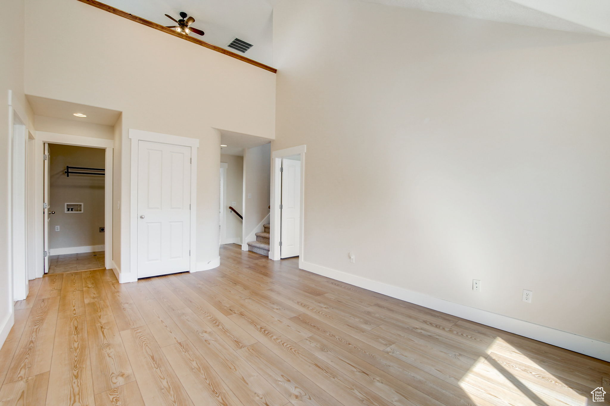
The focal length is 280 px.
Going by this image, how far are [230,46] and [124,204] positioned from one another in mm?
4456

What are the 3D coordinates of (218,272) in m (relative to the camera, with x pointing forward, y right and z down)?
(4.47, -1.41, 1.13)

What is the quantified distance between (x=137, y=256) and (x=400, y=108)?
4101mm

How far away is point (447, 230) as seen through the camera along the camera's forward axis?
297cm

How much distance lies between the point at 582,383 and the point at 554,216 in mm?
1230

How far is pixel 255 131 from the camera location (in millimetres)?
5055

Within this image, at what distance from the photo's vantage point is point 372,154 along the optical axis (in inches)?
145

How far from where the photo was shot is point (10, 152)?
2.51m

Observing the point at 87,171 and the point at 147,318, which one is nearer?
the point at 147,318

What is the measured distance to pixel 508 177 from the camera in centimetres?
256

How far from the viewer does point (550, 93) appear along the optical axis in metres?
2.36

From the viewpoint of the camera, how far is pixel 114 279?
404 cm

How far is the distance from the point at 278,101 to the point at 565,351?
5.09m

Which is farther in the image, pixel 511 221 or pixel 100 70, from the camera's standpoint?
pixel 100 70

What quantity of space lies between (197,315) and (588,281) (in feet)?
11.4

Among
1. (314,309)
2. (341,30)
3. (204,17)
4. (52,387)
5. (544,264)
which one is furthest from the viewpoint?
(204,17)

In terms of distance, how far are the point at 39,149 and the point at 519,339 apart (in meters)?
6.20

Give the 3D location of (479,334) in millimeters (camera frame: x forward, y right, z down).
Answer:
(2537, 1610, 1208)

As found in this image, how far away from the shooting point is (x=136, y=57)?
3.82 m

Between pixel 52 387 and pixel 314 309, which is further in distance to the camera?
pixel 314 309

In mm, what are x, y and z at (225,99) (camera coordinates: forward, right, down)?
(4691, -1348, -1772)

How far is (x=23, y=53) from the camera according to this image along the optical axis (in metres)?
3.05

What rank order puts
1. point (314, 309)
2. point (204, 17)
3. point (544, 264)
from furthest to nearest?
point (204, 17) > point (314, 309) > point (544, 264)
